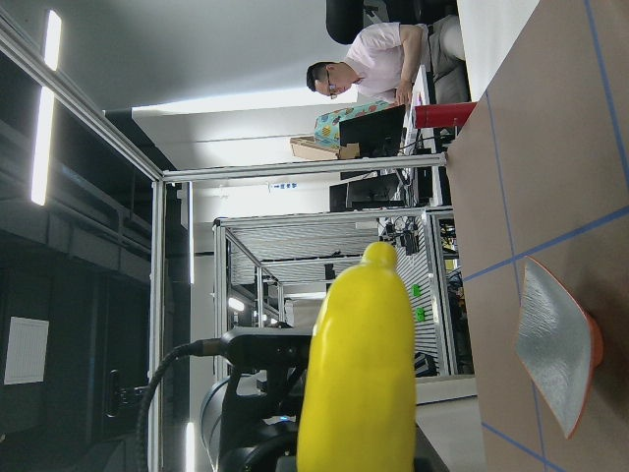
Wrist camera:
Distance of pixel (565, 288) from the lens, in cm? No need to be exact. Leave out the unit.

66

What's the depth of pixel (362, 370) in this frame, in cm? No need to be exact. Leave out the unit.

13

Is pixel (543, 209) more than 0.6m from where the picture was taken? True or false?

True.

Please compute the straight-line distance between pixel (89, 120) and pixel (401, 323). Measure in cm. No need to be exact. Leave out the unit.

107

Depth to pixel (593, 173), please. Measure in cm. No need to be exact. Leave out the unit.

66

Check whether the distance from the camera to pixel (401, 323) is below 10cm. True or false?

False.

